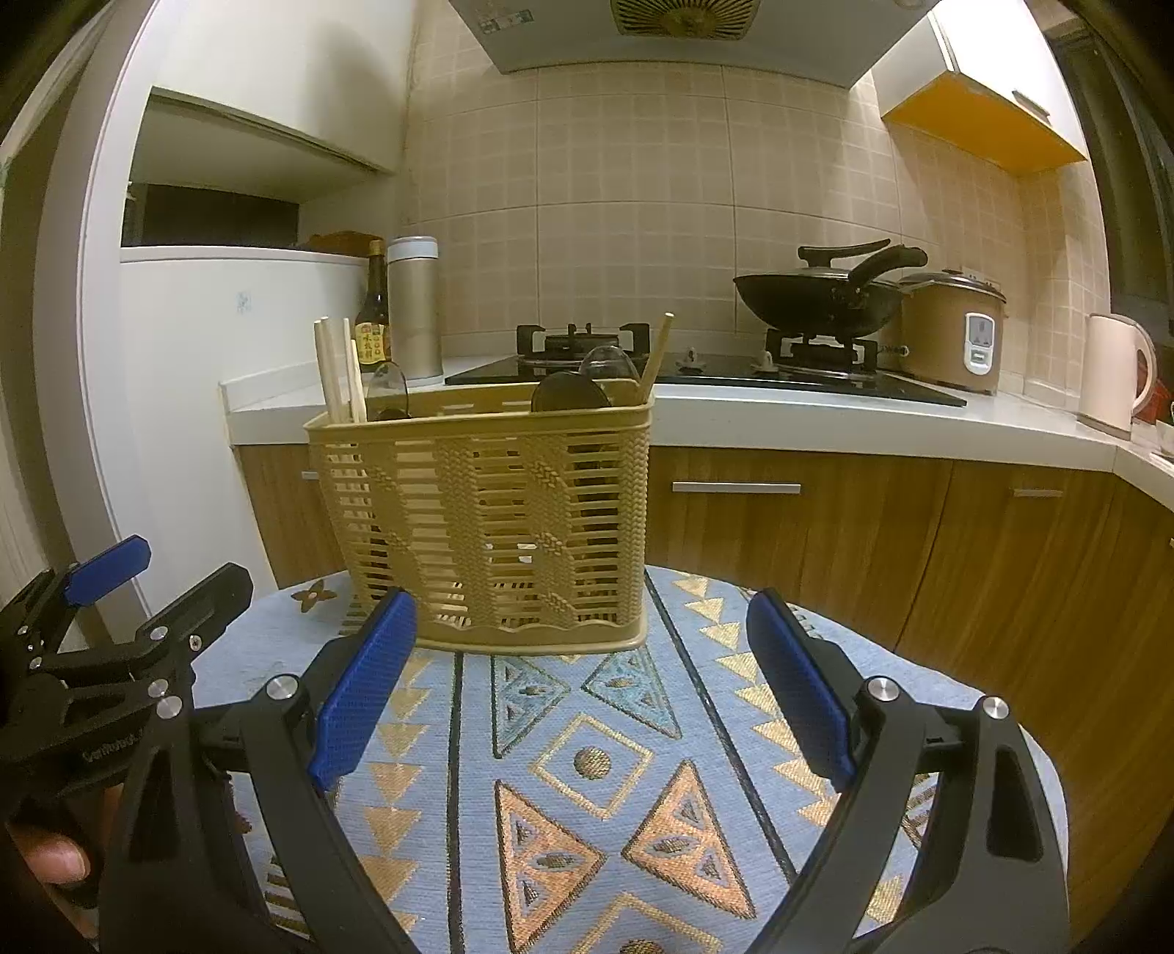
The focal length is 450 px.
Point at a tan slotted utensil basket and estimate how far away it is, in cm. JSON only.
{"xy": [503, 514], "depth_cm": 22.1}
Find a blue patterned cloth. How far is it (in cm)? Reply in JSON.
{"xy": [637, 800], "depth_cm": 16.1}
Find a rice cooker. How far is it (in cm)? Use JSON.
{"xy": [952, 312], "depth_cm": 63.1}
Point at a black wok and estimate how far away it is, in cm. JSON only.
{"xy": [817, 299], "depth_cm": 58.2}
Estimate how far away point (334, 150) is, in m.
0.65
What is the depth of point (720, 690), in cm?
22.0
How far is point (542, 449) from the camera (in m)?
0.21
